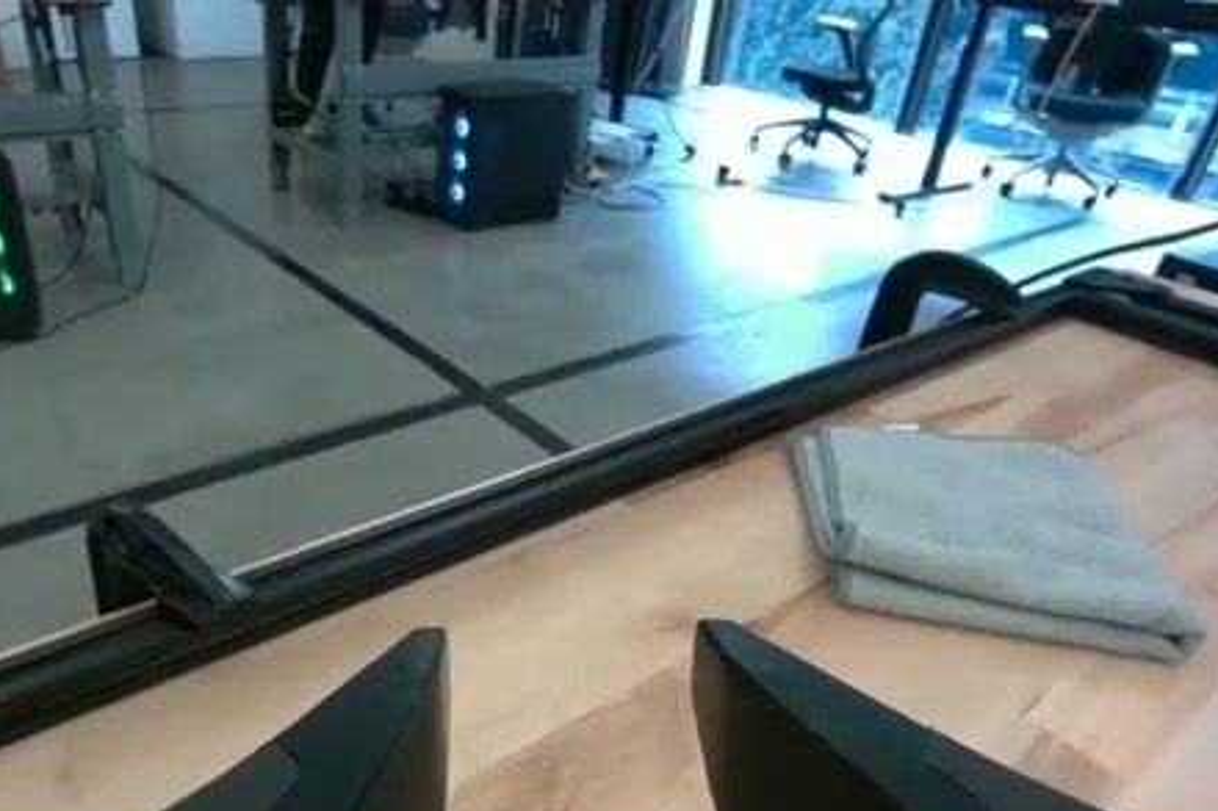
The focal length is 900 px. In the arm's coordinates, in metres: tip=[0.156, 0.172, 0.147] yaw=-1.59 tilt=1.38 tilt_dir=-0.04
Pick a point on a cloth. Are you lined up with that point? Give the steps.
Cloth: pixel (989, 532)
Going straight down, the gripper lands: below the image
Error right in the image ≈ 0.229 m
Error up in the image ≈ 0.253 m
Image right, in the arm's axes = (cos(yaw), sin(yaw)) = (cos(-1.59), sin(-1.59)) = (-0.019, -1.000)
Image up, in the arm's axes = (-sin(yaw), cos(yaw)) = (1.000, -0.019)
Move = error right × image right + error up × image up = 0.229 × (-0.019, -1.000) + 0.253 × (1.000, -0.019) = (0.249, -0.234) m
Target = tip + move = (0.156, 0.172) + (0.249, -0.234) = (0.405, -0.062) m
Distance to move = √(0.249² + (-0.234)²) = 0.342 m
Lined up (within 0.02 m)? 0.342 ≥ 0.02, so no
